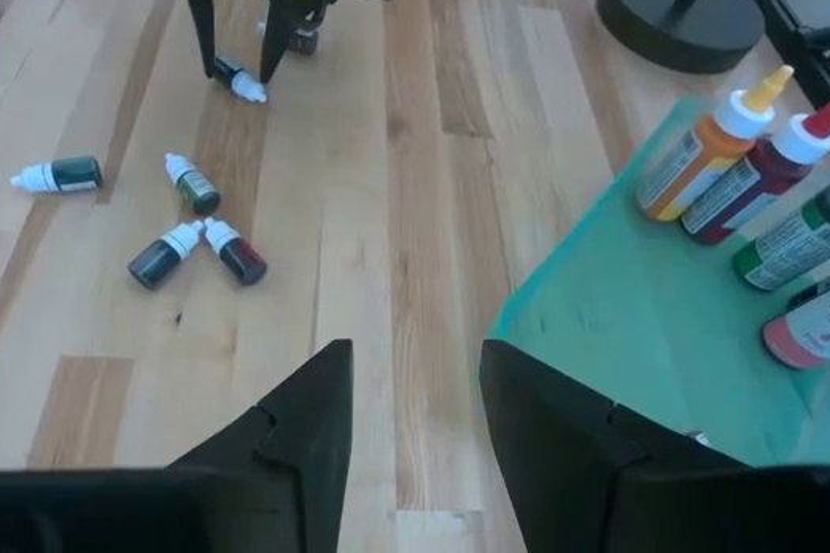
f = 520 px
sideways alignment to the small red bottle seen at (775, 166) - Right: 23 centimeters.
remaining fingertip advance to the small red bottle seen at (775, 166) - 21 centimeters.
